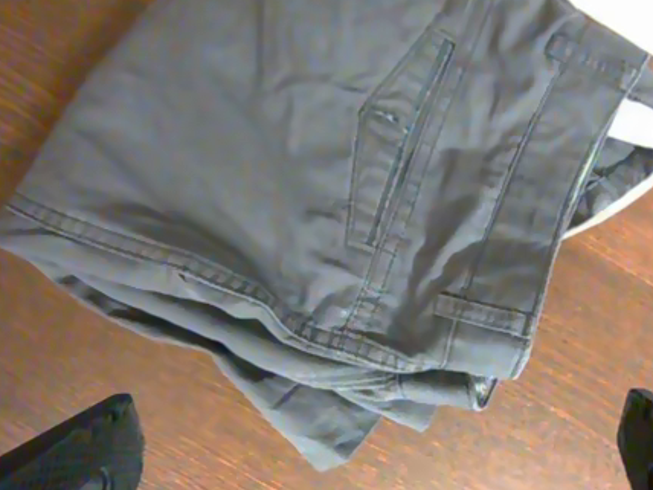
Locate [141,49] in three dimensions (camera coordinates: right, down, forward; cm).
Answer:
(-9.4, -10.0, 26.5)

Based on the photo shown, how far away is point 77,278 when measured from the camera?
0.281 meters

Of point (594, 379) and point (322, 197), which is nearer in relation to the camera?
point (322, 197)

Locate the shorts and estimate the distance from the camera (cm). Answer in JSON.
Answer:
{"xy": [307, 197], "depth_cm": 25.8}

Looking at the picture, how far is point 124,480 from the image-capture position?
0.095 m

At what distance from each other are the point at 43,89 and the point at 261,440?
0.234 m

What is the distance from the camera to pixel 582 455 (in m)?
0.290

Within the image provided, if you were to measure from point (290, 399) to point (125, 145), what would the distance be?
0.496 feet

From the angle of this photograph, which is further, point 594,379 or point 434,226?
point 594,379

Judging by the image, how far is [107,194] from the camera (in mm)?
255

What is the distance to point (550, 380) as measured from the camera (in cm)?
29.4

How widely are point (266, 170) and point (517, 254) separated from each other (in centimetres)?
13.6

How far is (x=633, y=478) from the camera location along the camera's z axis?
3.35 inches

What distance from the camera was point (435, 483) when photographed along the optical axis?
0.285 m

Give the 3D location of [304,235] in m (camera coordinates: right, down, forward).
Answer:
(-0.010, -0.005, 0.255)

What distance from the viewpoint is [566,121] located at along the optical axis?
0.249 meters

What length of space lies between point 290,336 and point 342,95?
0.419ft

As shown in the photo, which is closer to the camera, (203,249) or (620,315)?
(203,249)
